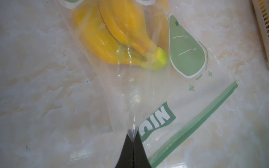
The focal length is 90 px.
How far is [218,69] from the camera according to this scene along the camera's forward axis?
0.660 feet

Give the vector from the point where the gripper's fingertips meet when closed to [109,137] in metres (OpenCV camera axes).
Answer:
(-0.037, 0.030, 0.049)

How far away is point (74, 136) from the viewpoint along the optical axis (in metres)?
0.138

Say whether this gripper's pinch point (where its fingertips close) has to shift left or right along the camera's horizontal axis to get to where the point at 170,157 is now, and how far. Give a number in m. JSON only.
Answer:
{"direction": "right", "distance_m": 0.059}

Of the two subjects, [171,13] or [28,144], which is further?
[171,13]

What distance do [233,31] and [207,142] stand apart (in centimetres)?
25.4

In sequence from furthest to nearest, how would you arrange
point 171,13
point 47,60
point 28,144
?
1. point 171,13
2. point 47,60
3. point 28,144

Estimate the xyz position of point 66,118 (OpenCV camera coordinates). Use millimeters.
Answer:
(-100, 51, 141)

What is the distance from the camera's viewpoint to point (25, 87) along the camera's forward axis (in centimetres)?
14.0

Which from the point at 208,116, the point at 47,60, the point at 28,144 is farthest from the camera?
the point at 208,116

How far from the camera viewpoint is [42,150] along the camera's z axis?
0.422 feet

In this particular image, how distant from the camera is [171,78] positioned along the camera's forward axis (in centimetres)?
17.6

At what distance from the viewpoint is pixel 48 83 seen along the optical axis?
14.6 centimetres

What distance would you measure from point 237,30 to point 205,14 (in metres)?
0.090

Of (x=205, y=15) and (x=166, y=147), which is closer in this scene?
(x=166, y=147)

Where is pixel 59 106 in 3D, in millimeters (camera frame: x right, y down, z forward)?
(-112, 35, 142)

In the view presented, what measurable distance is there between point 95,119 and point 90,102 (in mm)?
25

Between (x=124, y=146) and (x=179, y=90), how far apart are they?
0.142 meters

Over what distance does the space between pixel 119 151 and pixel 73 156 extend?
66mm

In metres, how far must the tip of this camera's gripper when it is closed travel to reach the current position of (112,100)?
0.073

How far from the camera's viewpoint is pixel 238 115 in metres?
0.187

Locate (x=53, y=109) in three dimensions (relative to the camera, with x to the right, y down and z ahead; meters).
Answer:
(-0.119, 0.039, 0.140)

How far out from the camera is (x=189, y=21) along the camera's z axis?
0.215m

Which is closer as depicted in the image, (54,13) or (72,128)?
(72,128)

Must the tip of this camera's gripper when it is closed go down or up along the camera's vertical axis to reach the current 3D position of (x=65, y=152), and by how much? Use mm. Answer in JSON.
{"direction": "down", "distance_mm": 43}

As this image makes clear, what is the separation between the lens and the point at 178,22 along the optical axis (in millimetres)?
208

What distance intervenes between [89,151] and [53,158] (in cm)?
4.7
